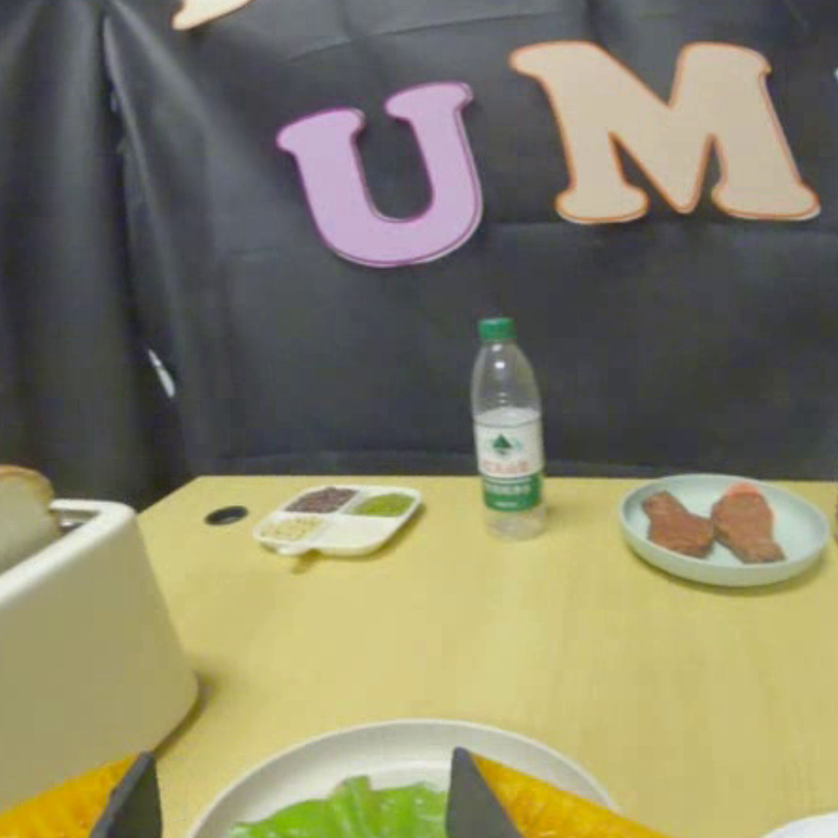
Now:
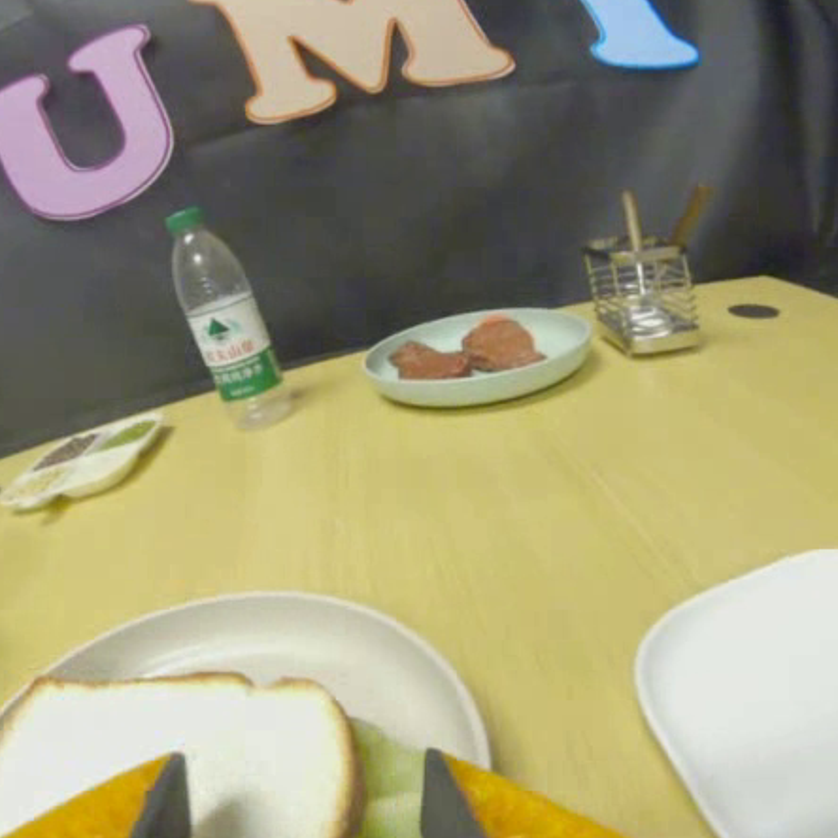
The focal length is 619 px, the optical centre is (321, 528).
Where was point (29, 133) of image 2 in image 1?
[338, 166]
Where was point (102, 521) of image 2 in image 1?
[348, 588]
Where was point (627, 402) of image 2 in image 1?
[833, 616]
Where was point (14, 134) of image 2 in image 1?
[322, 164]
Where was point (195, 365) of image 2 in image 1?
[461, 446]
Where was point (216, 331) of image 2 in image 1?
[500, 445]
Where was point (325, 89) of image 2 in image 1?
[637, 198]
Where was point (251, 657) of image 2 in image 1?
hidden
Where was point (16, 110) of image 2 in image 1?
[327, 140]
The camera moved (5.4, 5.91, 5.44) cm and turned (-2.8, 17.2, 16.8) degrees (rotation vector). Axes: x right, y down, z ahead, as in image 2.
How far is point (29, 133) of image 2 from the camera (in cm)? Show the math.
Match in image 1: (338, 166)
Lens distortion: too large to triangulate
Estimated depth ≈ 68.2 cm
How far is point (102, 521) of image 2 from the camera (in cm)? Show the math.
Match in image 1: (348, 588)
Lens distortion: too large to triangulate
Estimated depth ≈ 47.9 cm
